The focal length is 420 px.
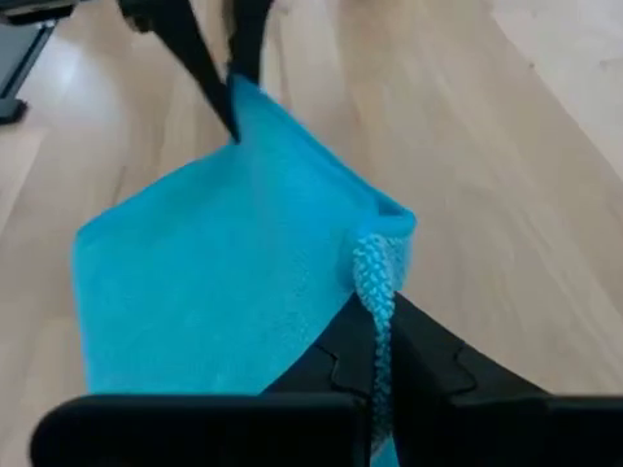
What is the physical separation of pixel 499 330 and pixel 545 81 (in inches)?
8.30

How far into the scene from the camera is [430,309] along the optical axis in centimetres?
20.1

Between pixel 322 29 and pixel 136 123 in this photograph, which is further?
pixel 322 29

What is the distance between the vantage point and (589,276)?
7.94 inches

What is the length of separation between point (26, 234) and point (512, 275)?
0.282 meters

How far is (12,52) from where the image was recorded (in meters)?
0.418

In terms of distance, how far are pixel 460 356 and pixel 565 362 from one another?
144 millimetres

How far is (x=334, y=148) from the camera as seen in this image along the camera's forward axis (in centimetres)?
28.2

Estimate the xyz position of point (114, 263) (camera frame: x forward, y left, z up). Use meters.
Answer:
(0.236, 0.108, -0.017)

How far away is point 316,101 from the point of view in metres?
0.316

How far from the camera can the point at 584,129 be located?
26.6 cm

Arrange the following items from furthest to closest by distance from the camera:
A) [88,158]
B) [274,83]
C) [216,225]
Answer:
[274,83], [88,158], [216,225]

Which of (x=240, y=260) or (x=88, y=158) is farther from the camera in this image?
(x=88, y=158)

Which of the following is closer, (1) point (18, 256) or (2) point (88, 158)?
(1) point (18, 256)

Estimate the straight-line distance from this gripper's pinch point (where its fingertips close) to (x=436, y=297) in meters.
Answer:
0.108

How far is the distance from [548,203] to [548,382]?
0.346 ft

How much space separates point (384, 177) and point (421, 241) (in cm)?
5.4

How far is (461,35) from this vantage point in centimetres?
35.3

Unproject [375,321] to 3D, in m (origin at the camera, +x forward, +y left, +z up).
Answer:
(0.087, -0.013, -0.018)

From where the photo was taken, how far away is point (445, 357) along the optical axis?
68 millimetres

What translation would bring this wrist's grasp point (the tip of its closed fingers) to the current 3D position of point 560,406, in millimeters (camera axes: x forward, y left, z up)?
(-75, -5, 5)

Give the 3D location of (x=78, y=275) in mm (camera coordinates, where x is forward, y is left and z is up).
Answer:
(235, 127, -23)

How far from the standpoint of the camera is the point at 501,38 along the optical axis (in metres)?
0.344

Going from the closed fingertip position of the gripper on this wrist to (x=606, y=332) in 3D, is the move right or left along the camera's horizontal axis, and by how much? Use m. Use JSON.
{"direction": "right", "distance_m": 0.118}

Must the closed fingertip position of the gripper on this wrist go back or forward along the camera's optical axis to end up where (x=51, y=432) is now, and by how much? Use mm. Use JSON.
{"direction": "back", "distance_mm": 71}

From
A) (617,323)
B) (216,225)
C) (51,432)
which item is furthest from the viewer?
(216,225)

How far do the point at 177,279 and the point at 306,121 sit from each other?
147 millimetres
